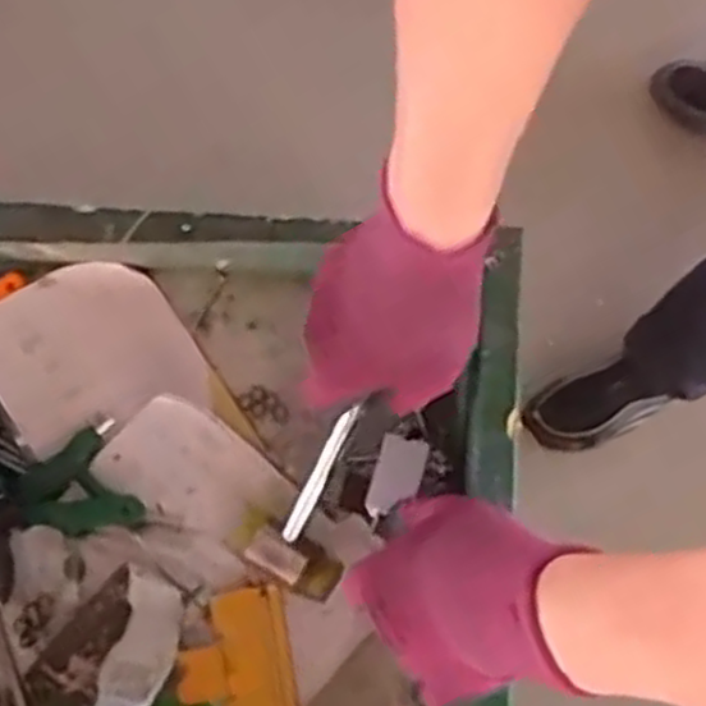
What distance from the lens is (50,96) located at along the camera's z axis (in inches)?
50.95

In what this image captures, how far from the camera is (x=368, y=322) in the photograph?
1.601ft

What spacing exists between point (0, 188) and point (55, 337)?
0.752 meters

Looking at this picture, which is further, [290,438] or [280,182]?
[280,182]

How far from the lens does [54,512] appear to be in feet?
2.060

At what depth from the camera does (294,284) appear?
2.201 ft

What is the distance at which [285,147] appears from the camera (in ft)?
4.694

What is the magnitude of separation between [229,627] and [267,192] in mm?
927

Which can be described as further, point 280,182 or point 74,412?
point 280,182

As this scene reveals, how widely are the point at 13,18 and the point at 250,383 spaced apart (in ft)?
2.575

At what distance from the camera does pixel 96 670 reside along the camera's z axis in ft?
1.993

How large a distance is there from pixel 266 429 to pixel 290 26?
86.7cm

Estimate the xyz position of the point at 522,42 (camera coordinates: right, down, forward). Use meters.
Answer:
(0.068, -0.123, 0.377)

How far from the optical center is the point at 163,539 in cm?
64.0

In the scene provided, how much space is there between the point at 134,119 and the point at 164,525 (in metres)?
0.858

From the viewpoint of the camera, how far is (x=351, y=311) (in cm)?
49.3

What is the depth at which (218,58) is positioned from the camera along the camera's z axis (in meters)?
1.347

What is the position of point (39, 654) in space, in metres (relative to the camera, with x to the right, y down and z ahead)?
(-0.202, 0.194, 0.611)

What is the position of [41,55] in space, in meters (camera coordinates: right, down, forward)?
(-0.407, -0.389, 1.260)

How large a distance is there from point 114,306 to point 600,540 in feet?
2.999
